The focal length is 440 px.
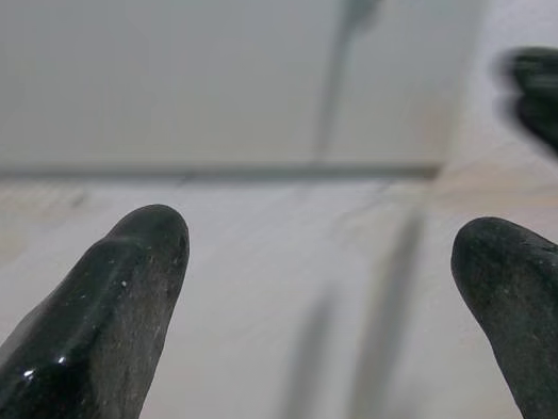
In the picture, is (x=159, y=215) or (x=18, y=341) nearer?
(x=18, y=341)

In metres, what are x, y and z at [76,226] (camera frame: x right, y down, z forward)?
(-0.105, 0.009, 0.227)

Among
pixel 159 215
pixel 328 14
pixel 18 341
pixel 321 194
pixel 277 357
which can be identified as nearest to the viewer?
pixel 18 341

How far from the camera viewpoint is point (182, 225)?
0.325ft

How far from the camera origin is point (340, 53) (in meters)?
0.207

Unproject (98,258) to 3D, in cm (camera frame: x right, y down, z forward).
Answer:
(-2.9, 0.8, 7.1)

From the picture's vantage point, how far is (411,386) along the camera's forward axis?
13.64 inches

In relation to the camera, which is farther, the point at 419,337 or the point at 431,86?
the point at 419,337

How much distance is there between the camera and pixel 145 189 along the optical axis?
224 mm

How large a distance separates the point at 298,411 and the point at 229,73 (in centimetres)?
25.6

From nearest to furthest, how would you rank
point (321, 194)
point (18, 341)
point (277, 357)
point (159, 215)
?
1. point (18, 341)
2. point (159, 215)
3. point (321, 194)
4. point (277, 357)

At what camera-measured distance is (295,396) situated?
0.324 meters

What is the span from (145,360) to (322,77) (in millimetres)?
168

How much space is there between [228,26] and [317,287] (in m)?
0.166

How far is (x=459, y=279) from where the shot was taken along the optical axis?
0.325 ft

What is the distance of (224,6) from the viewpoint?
188 mm

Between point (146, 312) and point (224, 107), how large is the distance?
0.150 meters

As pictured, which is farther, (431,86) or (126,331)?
(431,86)

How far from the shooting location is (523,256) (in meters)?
0.077

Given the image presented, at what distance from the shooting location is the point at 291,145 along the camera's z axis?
0.742 ft

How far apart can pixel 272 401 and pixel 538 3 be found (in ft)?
0.997

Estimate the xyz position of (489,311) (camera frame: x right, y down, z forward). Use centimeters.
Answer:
(4.3, 2.1, 8.7)
